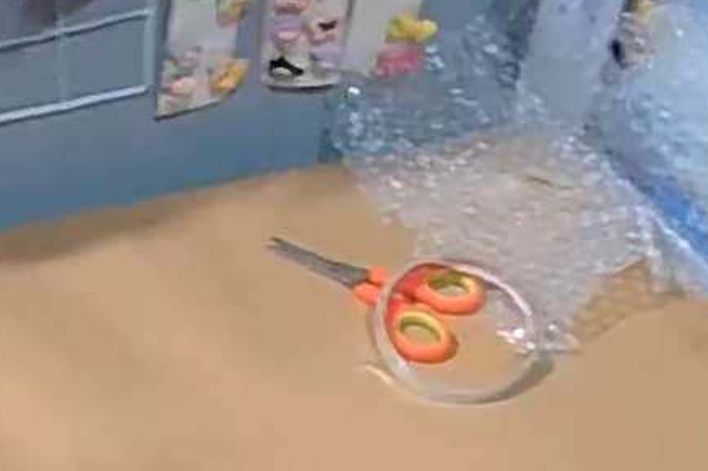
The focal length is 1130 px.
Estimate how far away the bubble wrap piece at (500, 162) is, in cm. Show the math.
Endpoints: (363, 78), (581, 338)
Actual size ≈ 19.2 cm
Size in the image = sqrt((581 - 363)^2 + (338 - 78)^2) = 339 px
Depth = focal length * actual size / size in the image = 1130 * 19.2 / 339 = 64.0 cm
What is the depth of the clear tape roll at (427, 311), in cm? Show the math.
Endpoints: (368, 331), (540, 332)
Actual size ≈ 8.7 cm
Size in the image = sqrt((540 - 368)^2 + (332 - 331)^2) = 172 px
Depth = focal length * actual size / size in the image = 1130 * 8.7 / 172 = 57.2 cm
